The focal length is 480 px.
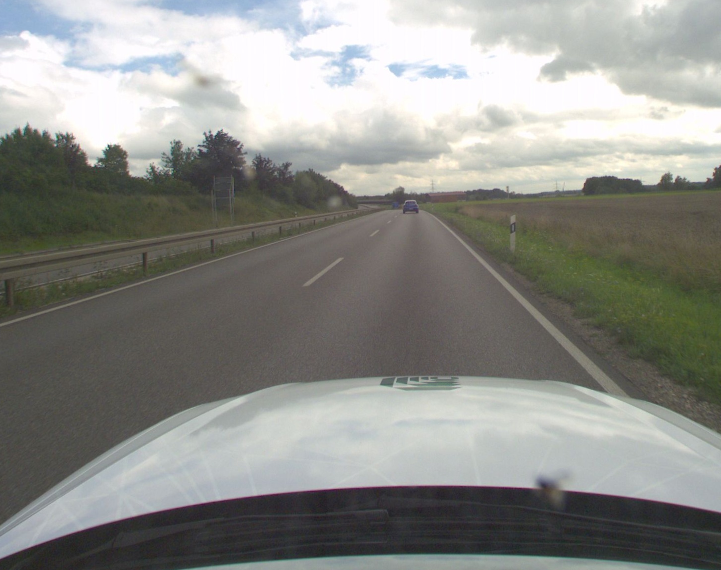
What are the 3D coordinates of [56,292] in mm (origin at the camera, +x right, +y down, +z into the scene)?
(-5360, 49, 9412)

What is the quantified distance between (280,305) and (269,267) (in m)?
4.68

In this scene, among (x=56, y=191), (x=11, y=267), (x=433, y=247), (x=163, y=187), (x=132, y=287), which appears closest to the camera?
(x=11, y=267)

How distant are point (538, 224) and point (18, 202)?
33904mm

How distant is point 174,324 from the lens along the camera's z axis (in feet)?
21.9

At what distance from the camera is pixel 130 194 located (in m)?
52.4

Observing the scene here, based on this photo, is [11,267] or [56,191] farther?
[56,191]

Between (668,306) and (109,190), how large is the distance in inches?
2079

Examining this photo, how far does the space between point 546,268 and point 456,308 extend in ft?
10.7

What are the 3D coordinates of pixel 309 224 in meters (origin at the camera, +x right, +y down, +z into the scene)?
(-3.26, -4.01, 31.98)

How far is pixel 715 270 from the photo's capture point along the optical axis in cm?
804

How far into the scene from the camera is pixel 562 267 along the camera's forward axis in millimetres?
9191

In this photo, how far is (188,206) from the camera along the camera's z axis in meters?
52.9

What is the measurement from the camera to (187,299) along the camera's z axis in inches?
328

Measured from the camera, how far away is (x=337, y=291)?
8233 mm

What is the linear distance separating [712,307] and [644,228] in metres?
9.32

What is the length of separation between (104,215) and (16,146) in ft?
45.5

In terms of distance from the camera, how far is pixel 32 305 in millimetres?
8738

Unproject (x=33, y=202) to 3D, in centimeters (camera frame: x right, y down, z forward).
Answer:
(-2240, -585, 3553)

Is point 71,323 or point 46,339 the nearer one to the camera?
point 46,339

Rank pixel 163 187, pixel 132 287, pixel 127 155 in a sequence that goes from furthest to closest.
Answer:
1. pixel 163 187
2. pixel 127 155
3. pixel 132 287

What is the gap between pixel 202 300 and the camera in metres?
8.16
